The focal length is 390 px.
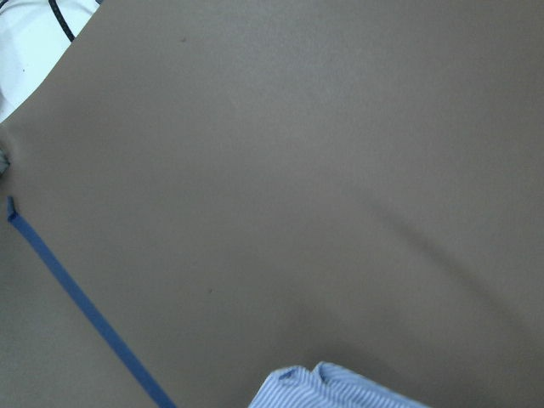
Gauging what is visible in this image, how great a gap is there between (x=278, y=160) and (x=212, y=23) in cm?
11.1

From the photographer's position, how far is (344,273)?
0.234 m

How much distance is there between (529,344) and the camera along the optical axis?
20.5 cm

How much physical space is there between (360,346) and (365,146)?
4.63 inches

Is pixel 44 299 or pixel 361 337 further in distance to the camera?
pixel 44 299

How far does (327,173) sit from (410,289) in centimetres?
8.3

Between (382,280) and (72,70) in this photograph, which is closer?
(382,280)

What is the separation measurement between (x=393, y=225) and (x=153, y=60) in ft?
0.664

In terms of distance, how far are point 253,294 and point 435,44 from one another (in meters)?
0.186

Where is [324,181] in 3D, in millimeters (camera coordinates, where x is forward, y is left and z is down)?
(243, -32, -13)

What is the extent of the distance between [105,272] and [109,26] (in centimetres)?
18.4

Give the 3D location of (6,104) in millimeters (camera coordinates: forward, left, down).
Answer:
(451, 308, -114)

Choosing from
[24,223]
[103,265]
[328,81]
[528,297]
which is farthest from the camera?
[24,223]

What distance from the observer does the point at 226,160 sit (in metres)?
0.261

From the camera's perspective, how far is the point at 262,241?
0.818 feet

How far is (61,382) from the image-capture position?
27.6 centimetres

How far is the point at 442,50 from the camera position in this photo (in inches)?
9.07

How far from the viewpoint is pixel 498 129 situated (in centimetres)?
21.8

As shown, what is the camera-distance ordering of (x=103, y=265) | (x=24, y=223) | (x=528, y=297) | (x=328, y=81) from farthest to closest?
(x=24, y=223) → (x=103, y=265) → (x=328, y=81) → (x=528, y=297)

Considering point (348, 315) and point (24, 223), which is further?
point (24, 223)

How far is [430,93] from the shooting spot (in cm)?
23.0

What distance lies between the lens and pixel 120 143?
0.931 ft

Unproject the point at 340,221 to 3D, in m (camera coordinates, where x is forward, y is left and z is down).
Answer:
(0.238, -0.041, 0.011)
